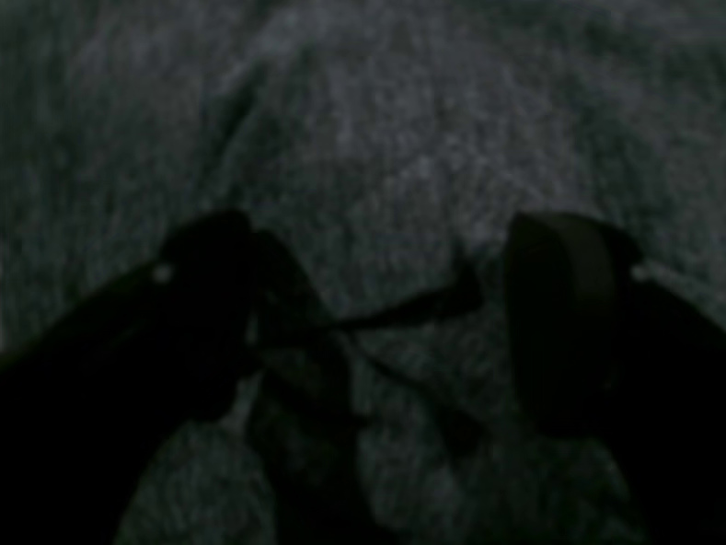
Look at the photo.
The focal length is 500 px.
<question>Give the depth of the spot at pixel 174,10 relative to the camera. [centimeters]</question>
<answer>12.5 centimeters</answer>
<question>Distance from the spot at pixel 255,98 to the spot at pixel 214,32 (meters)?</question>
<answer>0.020 meters</answer>
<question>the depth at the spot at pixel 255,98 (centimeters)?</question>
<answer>12.1 centimeters</answer>
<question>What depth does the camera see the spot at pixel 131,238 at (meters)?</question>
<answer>0.121 meters</answer>
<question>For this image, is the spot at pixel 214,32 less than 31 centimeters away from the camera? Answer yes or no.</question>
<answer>Yes</answer>
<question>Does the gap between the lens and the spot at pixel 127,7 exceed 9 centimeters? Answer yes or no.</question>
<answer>Yes</answer>
